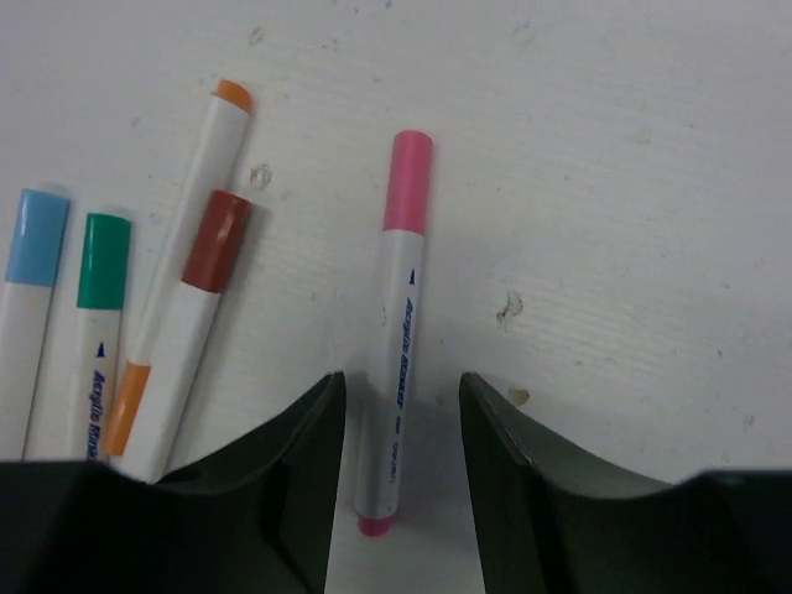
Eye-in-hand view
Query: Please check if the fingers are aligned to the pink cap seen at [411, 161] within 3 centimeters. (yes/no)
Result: no
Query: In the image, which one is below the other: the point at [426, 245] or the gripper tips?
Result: the gripper tips
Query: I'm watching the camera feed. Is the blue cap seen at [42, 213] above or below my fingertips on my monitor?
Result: above
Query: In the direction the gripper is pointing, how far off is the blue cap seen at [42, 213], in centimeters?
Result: 3.9 centimeters
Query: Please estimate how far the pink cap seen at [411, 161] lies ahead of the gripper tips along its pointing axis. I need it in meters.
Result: 0.046 meters
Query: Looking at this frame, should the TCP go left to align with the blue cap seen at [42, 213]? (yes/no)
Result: yes
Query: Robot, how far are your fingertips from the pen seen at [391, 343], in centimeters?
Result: 0.7 centimeters
